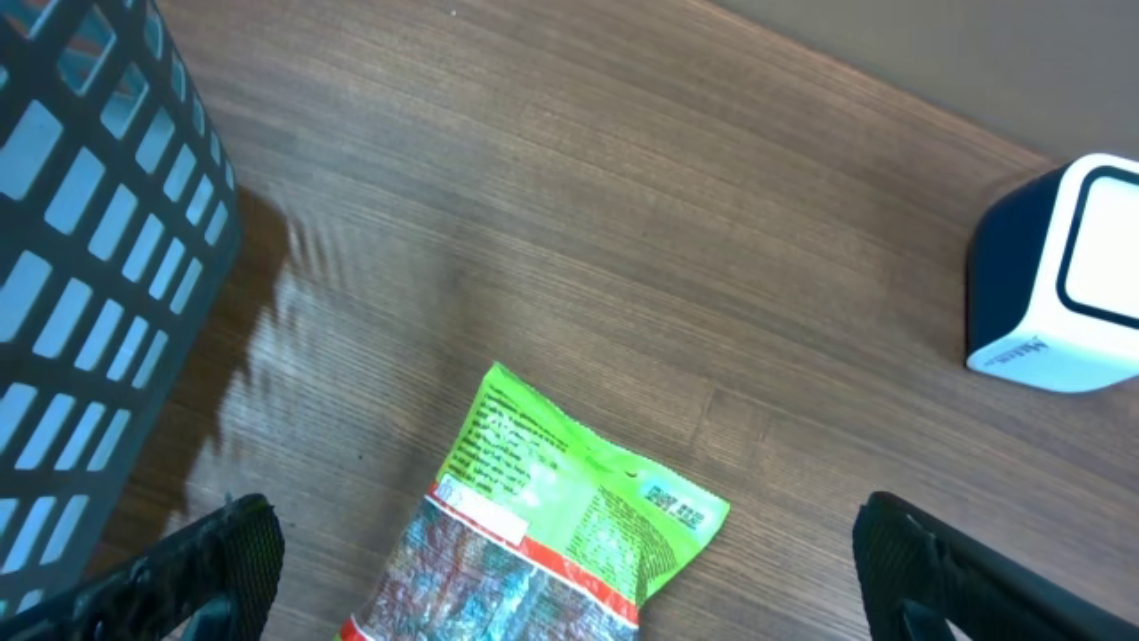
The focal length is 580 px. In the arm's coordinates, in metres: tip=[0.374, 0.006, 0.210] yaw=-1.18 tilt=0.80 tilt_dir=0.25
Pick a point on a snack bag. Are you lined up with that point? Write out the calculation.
Snack bag: pixel (559, 526)
Spot straight below the gripper: (508, 523)
Error right in the picture ≈ 0.024 m
Error up in the picture ≈ -0.001 m
Picture right, in the arm's axes = (cos(yaw), sin(yaw)) = (cos(-1.18), sin(-1.18)) = (0.381, -0.925)
Picture up, in the arm's axes = (-sin(yaw), cos(yaw)) = (0.925, 0.381)
Move = error right · picture right + error up · picture up = 0.024 · (0.381, -0.925) + (-0.001) · (0.925, 0.381) = (0.008, -0.023) m
New position = tip + move = (0.374, 0.006) + (0.008, -0.023) = (0.382, -0.017) m
Distance to move = √(0.008² + (-0.023)²) = 0.024 m
Lined up (within 0.02 m)? 0.024 ≥ 0.02, so no
